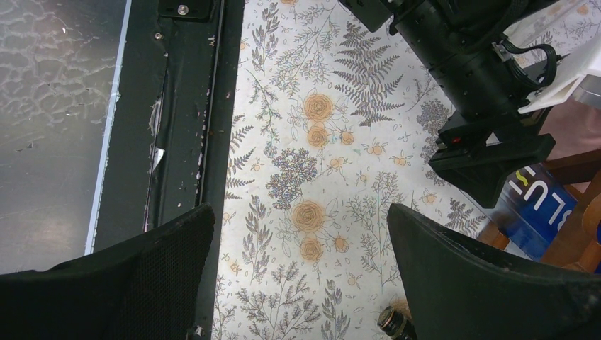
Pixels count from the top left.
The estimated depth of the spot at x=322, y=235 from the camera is 15.4 inches.
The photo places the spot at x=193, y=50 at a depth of 16.6 inches.
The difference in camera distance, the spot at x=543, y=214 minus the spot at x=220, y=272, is -2.7 inches.
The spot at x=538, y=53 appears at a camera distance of 17.4 inches.
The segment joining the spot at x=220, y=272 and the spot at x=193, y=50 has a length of 11.8 inches.
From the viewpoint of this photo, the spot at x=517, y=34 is 16.8 inches away.
